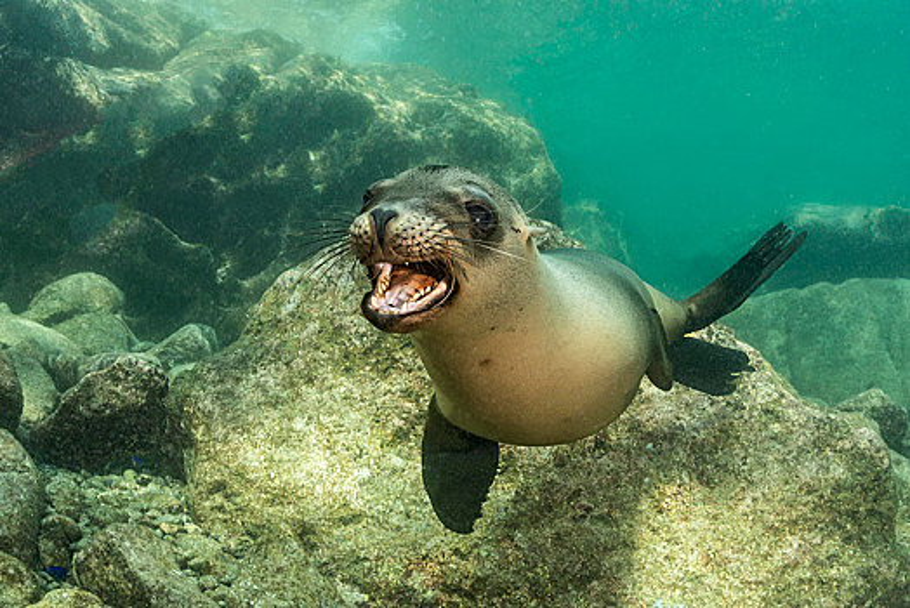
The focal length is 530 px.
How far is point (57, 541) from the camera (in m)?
2.160
